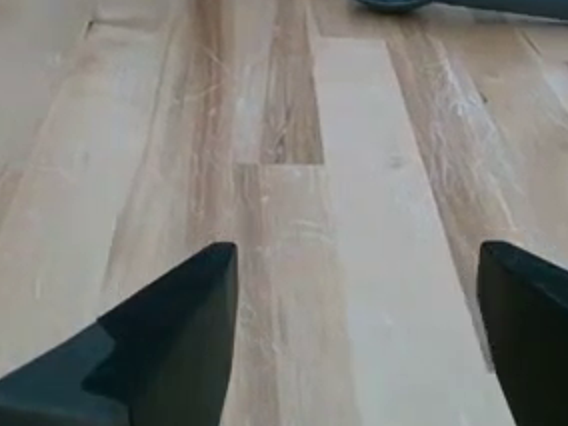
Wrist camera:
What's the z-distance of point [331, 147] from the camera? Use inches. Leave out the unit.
12.2

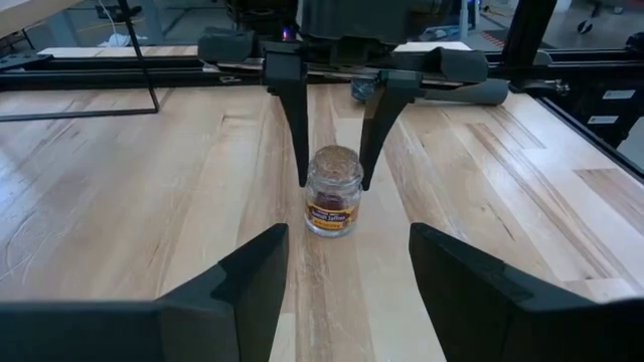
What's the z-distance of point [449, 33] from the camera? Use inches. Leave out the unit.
89.2

